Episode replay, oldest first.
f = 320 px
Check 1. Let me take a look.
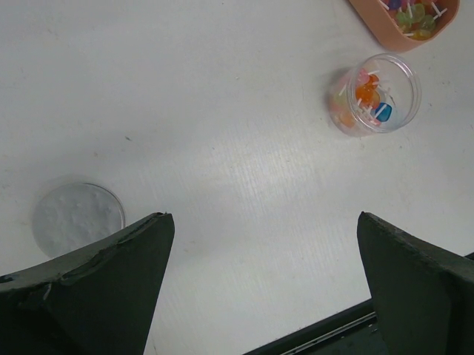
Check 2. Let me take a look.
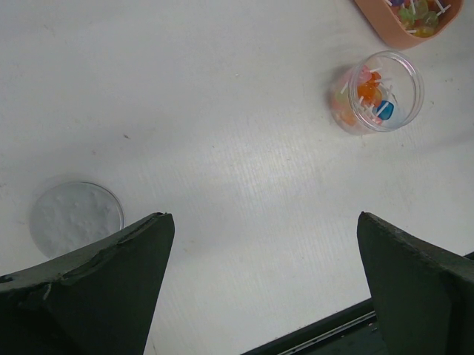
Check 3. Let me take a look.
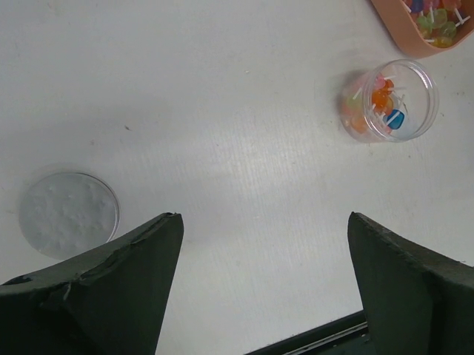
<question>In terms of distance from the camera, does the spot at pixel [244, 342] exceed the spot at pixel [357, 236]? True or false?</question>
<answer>true</answer>
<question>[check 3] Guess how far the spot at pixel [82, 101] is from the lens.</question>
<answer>around 32.2cm</answer>
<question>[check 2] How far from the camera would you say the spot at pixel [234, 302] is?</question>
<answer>around 36.8cm</answer>
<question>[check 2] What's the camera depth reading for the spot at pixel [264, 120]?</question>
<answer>around 36.6cm</answer>
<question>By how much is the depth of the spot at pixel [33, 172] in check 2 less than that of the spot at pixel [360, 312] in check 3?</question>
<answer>5.1cm</answer>
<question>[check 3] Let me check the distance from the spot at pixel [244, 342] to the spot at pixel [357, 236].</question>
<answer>around 29.1cm</answer>
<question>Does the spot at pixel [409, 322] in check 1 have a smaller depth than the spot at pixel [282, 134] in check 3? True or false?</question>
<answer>true</answer>
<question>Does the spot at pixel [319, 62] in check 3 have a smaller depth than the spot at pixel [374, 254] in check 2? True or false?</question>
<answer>false</answer>
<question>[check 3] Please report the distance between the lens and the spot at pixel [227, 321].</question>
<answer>around 35.9cm</answer>
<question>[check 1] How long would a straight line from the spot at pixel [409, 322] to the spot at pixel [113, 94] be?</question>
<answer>around 34.1cm</answer>
